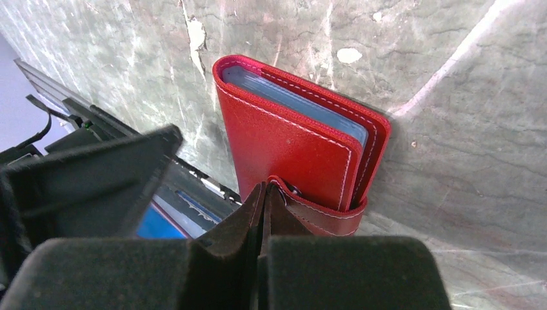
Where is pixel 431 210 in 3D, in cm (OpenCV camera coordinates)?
(5.5, 2.0, 10.0)

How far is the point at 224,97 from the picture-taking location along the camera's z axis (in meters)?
0.113

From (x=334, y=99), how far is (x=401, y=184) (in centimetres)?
4.0

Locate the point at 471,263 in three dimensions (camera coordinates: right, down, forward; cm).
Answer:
(7.3, 4.1, 10.5)

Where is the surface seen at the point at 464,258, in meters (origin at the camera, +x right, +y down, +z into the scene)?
(0.070, 0.039, 0.105)

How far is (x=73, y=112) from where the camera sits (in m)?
0.346

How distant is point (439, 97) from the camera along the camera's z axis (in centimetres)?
7.3

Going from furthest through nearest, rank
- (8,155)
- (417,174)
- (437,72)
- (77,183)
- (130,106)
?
(8,155), (130,106), (77,183), (417,174), (437,72)

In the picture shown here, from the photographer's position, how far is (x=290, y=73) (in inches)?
3.89

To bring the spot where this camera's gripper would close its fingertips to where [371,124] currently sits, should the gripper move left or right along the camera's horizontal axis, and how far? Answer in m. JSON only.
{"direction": "right", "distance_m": 0.035}

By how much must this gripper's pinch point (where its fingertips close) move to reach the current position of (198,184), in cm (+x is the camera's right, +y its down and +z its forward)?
(-6.3, 0.8, 9.2)

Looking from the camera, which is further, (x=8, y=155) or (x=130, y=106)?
(x=8, y=155)

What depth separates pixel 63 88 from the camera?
32.8 cm

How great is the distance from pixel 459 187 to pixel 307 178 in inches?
2.11

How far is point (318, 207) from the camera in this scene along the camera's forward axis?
4.65 inches

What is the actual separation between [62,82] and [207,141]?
25.0 cm

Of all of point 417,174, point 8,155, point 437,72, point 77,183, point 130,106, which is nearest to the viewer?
point 437,72

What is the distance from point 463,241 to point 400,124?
0.052 metres

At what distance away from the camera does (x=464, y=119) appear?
73 millimetres

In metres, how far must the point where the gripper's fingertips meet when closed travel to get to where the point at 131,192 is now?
0.075

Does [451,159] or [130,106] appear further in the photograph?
[130,106]

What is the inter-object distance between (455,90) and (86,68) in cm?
26.7

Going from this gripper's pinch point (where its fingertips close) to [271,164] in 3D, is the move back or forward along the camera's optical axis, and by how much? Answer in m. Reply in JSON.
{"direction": "back", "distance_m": 0.021}

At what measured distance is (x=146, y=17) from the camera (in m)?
0.131

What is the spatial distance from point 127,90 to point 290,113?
162mm

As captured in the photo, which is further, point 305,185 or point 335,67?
point 305,185

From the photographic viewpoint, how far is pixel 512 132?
0.068 metres
